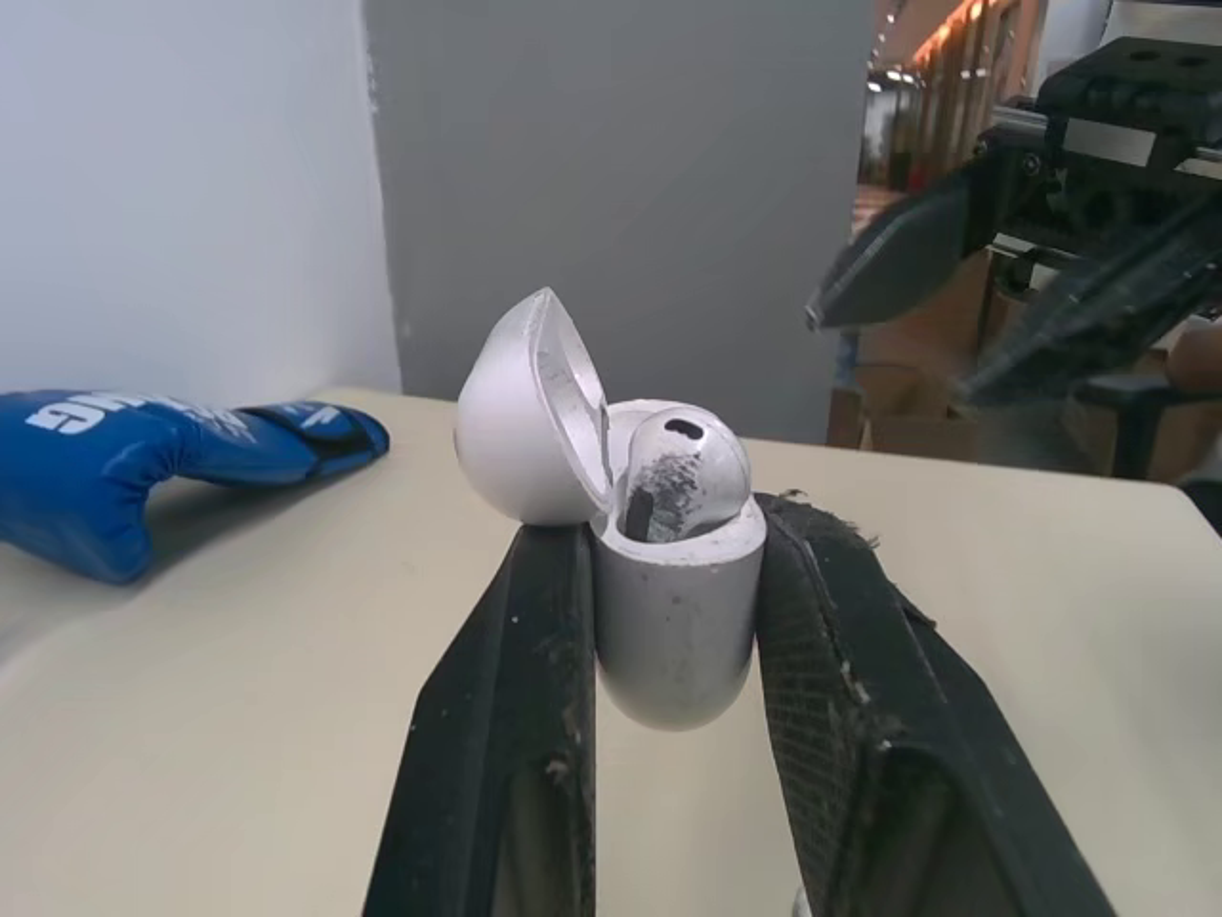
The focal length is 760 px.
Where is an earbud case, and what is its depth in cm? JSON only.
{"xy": [541, 444], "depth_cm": 7.7}
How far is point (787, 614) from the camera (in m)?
0.075
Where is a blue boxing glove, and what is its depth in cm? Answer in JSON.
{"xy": [83, 453], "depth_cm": 40.0}
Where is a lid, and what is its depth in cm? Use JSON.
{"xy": [531, 402], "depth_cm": 7.7}
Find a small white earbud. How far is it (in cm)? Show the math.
Pixel: (690, 469)
Endpoints: (625, 474), (749, 474)
Size in pixels = 749 - 625 = 124 px
True size: about 1.4 cm
Depth = focal length * true size / size in pixels = 760 * 1.4 / 124 = 8.6 cm
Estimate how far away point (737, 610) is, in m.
0.082
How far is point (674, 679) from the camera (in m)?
0.084
